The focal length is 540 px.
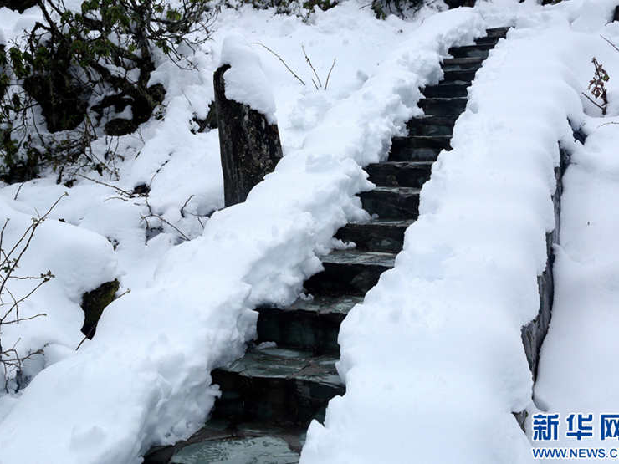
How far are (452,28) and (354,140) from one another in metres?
3.34

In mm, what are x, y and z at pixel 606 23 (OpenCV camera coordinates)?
(3378, -2374, 6291)

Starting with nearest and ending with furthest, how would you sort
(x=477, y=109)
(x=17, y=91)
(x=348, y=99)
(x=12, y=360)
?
(x=12, y=360) < (x=477, y=109) < (x=348, y=99) < (x=17, y=91)

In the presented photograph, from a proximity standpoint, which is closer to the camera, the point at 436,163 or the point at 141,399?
the point at 141,399

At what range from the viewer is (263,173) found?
4128 mm

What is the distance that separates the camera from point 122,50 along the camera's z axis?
6.35 metres

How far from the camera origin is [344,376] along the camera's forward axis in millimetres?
2183

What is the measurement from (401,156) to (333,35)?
4.87 metres

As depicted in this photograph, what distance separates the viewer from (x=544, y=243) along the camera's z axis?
266 cm

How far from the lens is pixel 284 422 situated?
2347 mm

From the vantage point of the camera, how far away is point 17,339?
311cm

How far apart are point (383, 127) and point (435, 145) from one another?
0.42m

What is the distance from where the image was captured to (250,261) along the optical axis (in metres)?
2.82

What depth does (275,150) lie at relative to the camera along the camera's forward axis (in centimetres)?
415

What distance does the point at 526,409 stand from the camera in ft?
7.20

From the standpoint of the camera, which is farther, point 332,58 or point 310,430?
point 332,58

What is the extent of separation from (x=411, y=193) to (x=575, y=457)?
1.83 m

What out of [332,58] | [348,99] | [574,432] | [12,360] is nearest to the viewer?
[574,432]

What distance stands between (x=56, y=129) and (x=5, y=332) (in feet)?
11.9

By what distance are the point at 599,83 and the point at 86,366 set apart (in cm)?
437

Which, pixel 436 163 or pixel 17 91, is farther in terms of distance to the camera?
pixel 17 91

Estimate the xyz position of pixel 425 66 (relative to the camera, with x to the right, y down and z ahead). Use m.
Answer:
(1.15, -1.65, 5.44)

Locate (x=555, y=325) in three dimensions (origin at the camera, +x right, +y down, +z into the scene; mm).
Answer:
(1242, 473, 2776)
